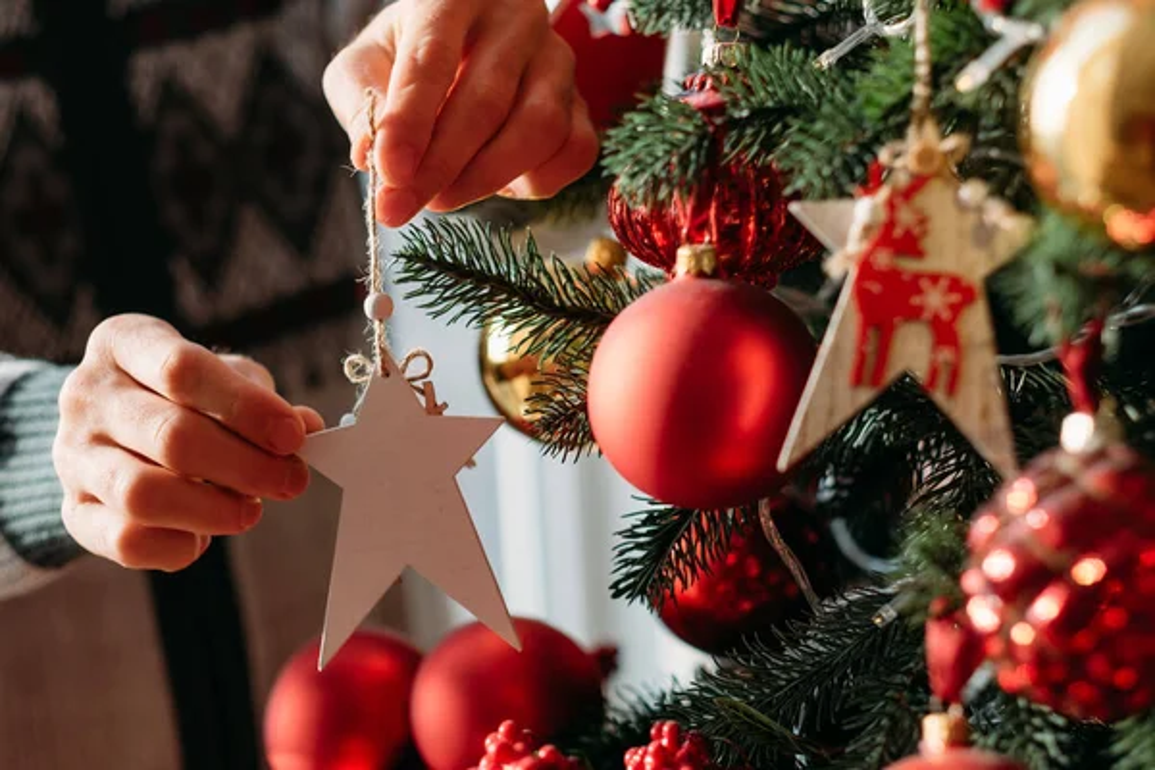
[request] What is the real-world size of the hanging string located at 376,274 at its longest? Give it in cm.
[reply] 9.9
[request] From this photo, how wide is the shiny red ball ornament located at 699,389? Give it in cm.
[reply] 7.5
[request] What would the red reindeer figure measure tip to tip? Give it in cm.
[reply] 5.6
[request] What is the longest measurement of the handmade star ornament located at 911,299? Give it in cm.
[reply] 9.6
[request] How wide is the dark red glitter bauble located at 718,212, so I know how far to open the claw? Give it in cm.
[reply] 7.0
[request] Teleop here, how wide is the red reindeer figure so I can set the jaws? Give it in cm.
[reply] 3.4
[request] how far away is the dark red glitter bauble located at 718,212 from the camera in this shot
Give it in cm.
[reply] 59.4
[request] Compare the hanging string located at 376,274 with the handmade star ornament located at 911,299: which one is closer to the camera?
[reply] handmade star ornament
